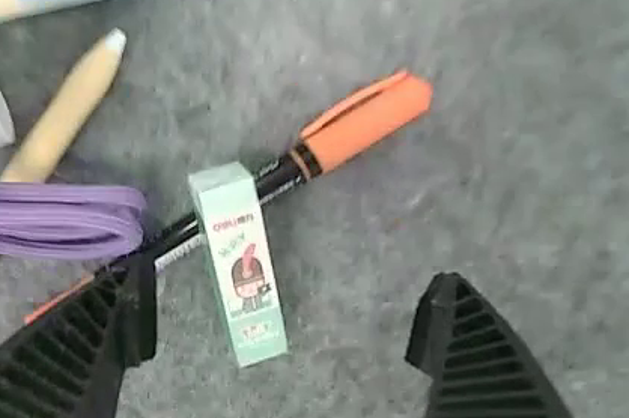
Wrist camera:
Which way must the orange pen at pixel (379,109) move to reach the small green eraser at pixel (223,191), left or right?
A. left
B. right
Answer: A
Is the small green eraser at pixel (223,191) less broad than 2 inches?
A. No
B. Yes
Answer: B
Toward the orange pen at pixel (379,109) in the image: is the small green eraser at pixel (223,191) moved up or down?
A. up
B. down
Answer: A
